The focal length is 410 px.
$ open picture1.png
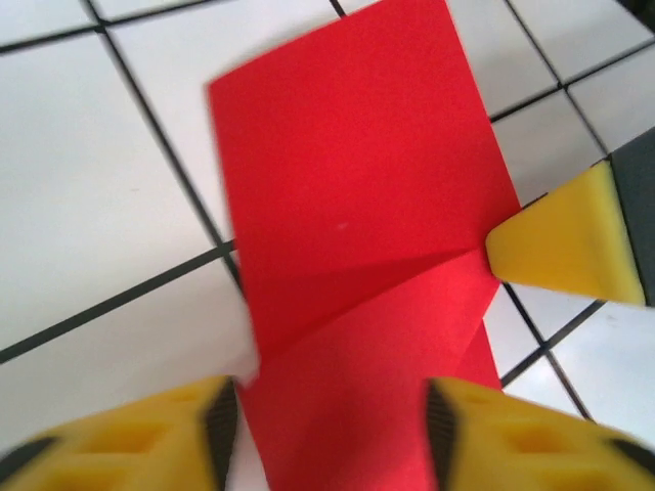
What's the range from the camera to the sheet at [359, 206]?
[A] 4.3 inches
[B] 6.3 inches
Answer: [B] 6.3 inches
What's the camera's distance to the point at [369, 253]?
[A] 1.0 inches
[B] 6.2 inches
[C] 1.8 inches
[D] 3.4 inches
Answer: [B] 6.2 inches
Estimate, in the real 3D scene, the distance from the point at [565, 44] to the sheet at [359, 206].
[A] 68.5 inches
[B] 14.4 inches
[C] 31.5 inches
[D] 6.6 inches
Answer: [D] 6.6 inches
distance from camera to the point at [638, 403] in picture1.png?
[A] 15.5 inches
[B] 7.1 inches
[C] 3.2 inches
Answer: [B] 7.1 inches
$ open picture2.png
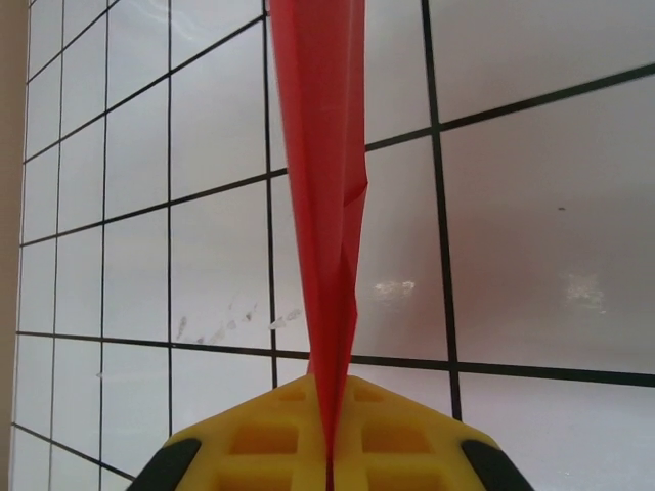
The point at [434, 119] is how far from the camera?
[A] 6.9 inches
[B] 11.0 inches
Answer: [A] 6.9 inches
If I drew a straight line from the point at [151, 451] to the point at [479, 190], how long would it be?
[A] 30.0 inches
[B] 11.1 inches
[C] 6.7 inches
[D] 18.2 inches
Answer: [B] 11.1 inches
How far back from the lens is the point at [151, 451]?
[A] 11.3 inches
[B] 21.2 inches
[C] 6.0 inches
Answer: [A] 11.3 inches
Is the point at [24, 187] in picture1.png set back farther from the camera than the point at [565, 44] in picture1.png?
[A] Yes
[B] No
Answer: [B] No
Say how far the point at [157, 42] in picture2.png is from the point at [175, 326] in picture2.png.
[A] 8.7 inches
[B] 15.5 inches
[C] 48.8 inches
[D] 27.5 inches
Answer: [A] 8.7 inches
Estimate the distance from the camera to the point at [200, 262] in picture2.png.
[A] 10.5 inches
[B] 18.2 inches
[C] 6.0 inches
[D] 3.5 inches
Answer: [A] 10.5 inches
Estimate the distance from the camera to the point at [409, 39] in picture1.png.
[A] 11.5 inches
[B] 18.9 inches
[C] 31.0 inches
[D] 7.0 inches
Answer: [D] 7.0 inches
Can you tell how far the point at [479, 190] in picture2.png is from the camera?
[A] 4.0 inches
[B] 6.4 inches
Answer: [B] 6.4 inches
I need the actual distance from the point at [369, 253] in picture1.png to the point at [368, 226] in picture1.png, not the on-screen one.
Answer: 0.4 inches
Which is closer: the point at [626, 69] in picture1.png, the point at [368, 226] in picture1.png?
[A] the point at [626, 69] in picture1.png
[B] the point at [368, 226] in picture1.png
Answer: [B] the point at [368, 226] in picture1.png
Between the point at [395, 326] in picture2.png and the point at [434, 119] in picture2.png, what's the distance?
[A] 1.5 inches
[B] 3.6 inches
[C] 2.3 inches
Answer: [B] 3.6 inches
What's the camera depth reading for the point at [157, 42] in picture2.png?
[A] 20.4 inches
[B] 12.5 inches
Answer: [B] 12.5 inches
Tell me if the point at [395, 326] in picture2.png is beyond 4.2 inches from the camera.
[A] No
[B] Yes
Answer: [B] Yes
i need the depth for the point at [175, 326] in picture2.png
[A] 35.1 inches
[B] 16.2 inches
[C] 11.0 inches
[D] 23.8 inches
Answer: [C] 11.0 inches
